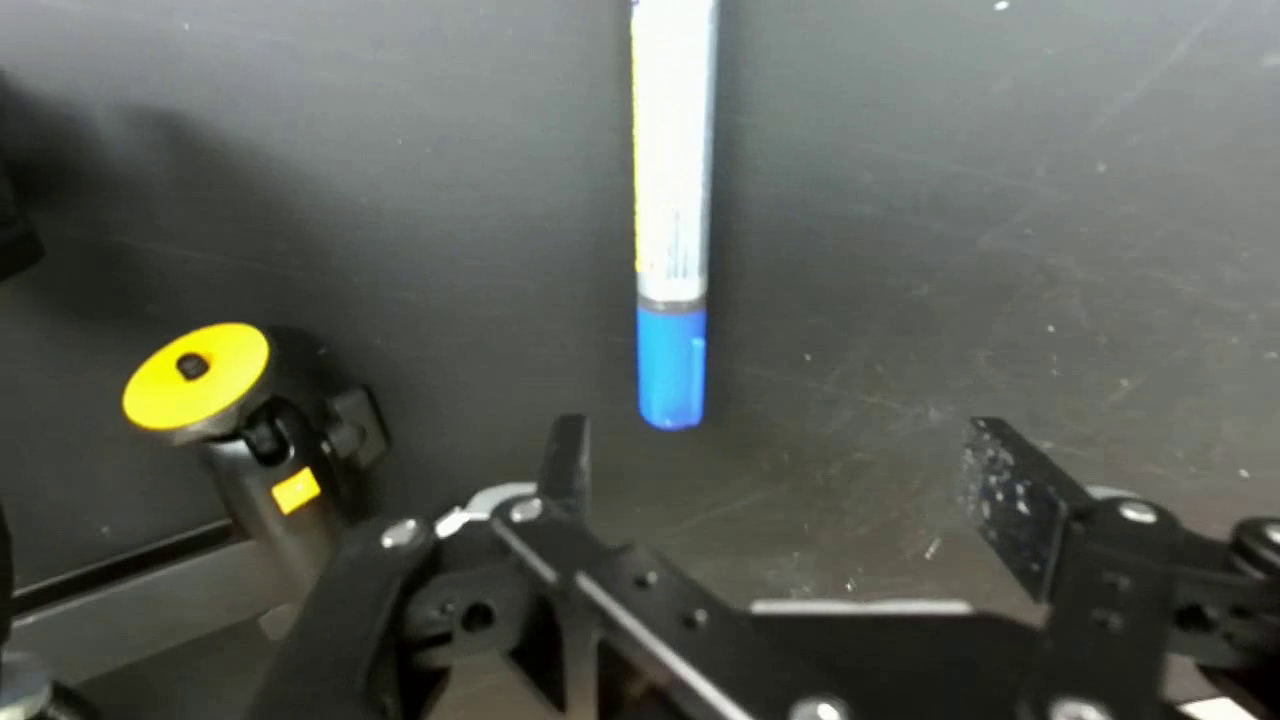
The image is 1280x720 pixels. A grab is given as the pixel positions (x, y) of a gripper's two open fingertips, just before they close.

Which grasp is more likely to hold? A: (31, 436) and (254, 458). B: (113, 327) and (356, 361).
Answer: B

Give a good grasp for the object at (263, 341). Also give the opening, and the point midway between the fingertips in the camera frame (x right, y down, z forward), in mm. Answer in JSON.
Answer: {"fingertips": [[214, 283], [257, 419]], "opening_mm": 40, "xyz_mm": [-107, -2, 193]}

